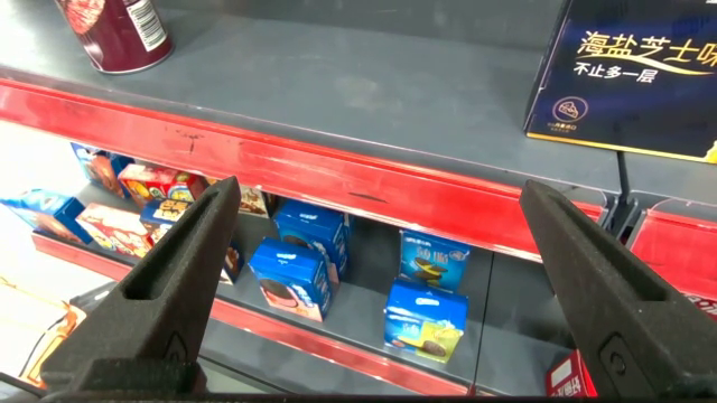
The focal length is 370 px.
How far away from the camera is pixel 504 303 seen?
0.57 metres

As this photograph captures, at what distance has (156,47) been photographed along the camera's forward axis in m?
0.29

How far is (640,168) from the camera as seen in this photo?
200mm

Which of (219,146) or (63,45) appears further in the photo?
(63,45)

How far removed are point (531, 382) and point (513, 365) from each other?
2.9cm

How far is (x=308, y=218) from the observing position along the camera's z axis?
0.54m

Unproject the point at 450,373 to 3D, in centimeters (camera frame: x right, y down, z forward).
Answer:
(13.2, 24.3, 51.4)

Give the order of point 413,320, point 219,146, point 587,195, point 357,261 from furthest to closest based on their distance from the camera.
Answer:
point 357,261, point 413,320, point 219,146, point 587,195

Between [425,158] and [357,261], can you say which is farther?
[357,261]

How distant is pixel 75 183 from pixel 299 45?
730 millimetres

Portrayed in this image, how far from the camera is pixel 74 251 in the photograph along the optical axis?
69.7 centimetres

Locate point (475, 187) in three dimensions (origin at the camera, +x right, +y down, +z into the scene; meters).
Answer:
(0.068, -0.008, 0.209)

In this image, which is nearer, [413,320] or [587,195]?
[587,195]

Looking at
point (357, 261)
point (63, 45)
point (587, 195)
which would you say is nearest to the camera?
point (587, 195)

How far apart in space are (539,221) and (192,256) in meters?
0.10

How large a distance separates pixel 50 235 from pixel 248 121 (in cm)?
70.1

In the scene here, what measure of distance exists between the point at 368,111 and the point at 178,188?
525mm

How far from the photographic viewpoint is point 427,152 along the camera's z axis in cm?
21.9

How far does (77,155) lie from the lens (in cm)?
71.9

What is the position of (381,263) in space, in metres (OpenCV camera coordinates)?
(0.041, 0.107, 0.624)

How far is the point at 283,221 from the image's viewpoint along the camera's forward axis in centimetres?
54.2

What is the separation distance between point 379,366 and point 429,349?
91 millimetres

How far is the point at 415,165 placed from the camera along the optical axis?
222mm
